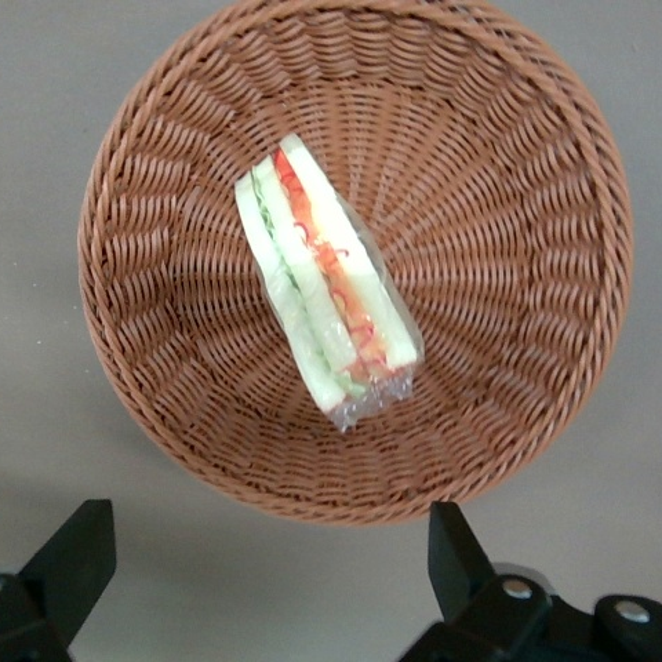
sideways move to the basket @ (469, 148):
right 10.0 cm
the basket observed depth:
30.1 cm
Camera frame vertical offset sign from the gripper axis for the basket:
up
